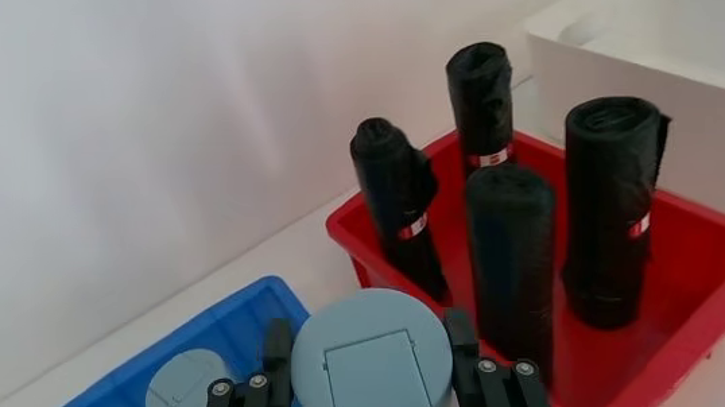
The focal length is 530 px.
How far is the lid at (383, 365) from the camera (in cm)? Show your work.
Real span ≈ 4.9 cm
Endpoints: (291, 365), (452, 365)
Apparent span = 452 - 291 = 161 px
Distance = focal length * real span / apparent span = 530 * 4.9 / 161 = 16.1 cm
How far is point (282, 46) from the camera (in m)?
0.45
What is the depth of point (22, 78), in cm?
35.3
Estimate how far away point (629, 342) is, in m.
0.34
